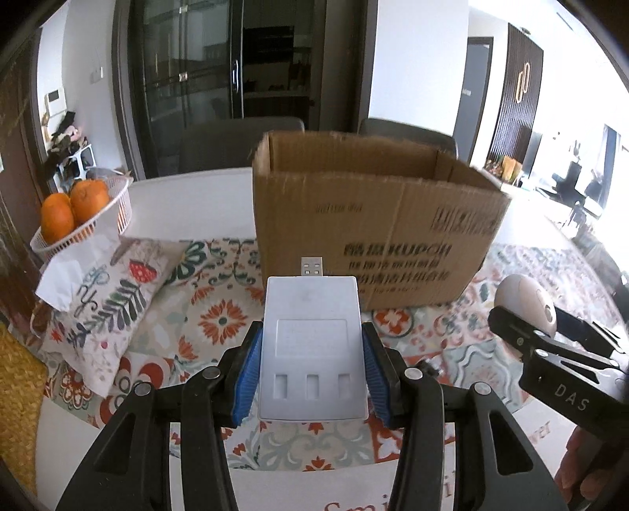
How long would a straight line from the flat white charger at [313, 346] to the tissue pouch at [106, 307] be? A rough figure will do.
217 millimetres

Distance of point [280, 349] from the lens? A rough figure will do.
104 millimetres

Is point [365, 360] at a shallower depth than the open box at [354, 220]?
yes

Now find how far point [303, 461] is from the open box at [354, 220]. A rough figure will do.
191 millimetres

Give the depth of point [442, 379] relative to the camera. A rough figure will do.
195 millimetres

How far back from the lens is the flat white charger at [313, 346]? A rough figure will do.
105 millimetres

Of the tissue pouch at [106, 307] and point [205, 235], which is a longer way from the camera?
point [205, 235]

